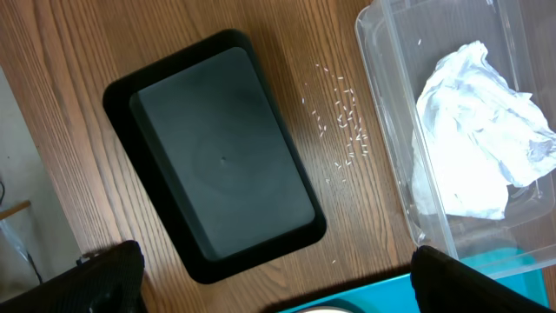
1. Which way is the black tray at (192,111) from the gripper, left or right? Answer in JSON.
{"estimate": "left"}
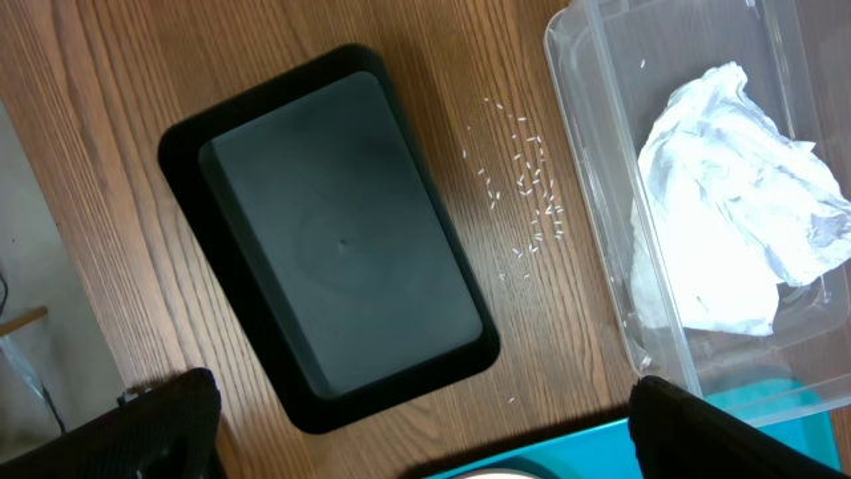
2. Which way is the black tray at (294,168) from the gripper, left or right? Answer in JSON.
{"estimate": "left"}
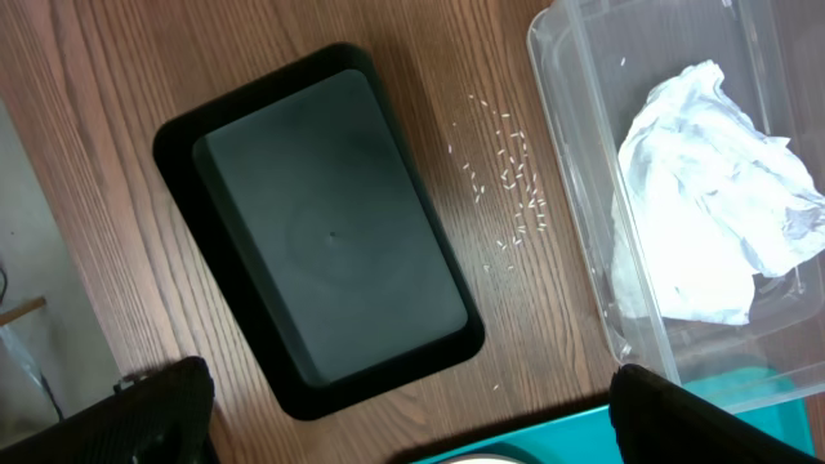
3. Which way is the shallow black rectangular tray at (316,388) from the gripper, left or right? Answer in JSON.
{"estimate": "left"}
